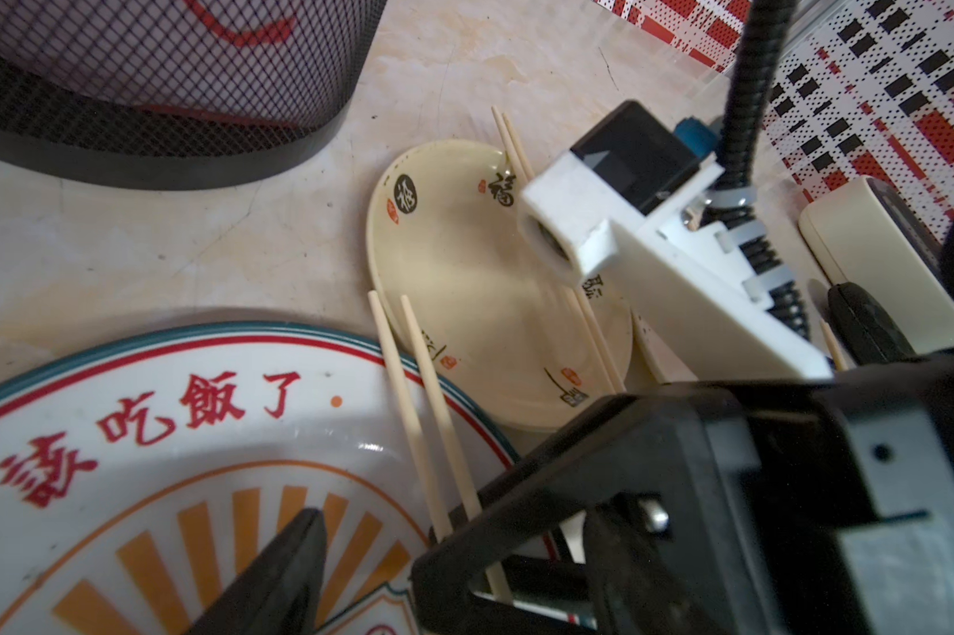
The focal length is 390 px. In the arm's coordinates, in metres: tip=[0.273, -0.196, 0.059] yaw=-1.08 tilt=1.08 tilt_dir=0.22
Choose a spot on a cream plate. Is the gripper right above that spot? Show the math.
Cream plate: pixel (502, 323)
Where the gripper would land: (395, 534)
Offset right in the image ≈ 0.047 m
Offset up in the image ≈ 0.086 m
Image right, in the arm's axes = (cos(yaw), sin(yaw)) = (cos(-1.08), sin(-1.08)) = (0.471, -0.882)
Image up, in the arm's axes = (-sin(yaw), cos(yaw)) = (0.882, 0.471)
Move = offset right × image right + offset up × image up = 0.047 × (0.471, -0.882) + 0.086 × (0.882, 0.471) = (0.098, -0.001) m
New position = tip + move = (0.273, -0.196) + (0.098, -0.001) = (0.371, -0.197) m
Length of the move = √(0.098² + (-0.001)²) = 0.098 m
Lined up (within 0.02 m)? 0.098 ≥ 0.02, so no
